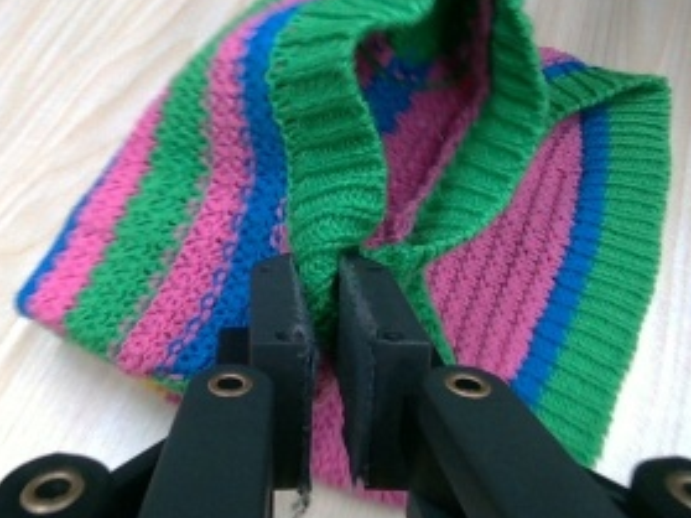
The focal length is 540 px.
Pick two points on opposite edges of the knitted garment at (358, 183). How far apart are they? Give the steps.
True size ≈ 14.5 cm
Endpoints: (128, 144), (660, 235)
Apparent size = √((660 − 128)² + (235 − 144)²) = 540 px
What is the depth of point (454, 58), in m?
0.157
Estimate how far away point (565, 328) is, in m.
0.128
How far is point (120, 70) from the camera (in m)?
0.222
